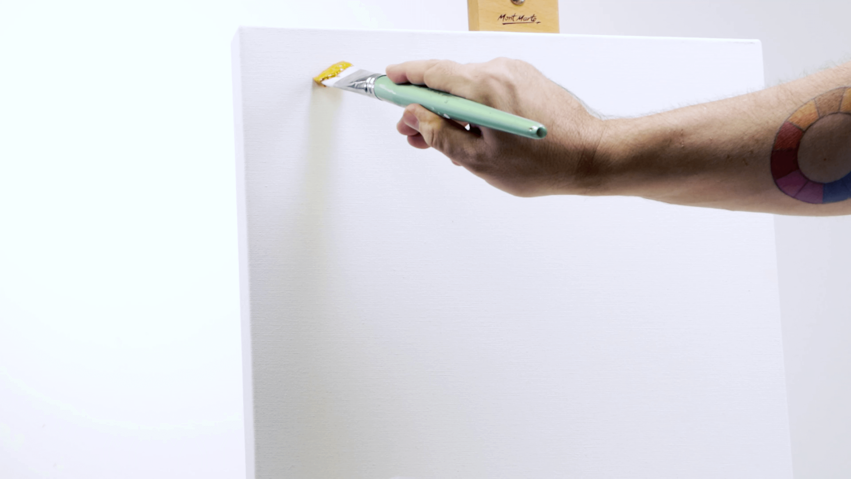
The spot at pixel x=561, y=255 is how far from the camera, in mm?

833mm

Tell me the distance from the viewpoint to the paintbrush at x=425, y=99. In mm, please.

654mm

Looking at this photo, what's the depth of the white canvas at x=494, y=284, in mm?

813mm

